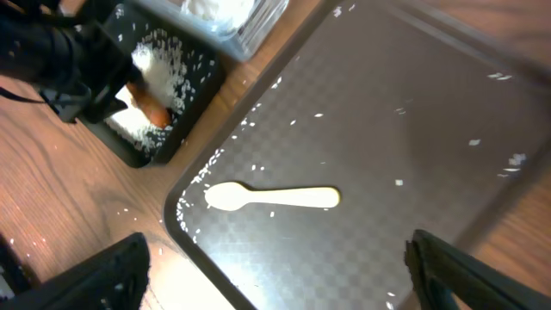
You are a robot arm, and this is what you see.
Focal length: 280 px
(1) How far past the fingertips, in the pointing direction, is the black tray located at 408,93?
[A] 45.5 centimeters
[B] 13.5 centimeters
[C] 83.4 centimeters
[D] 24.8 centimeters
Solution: [D] 24.8 centimeters
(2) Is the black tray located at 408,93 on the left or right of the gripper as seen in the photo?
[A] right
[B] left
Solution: [A] right
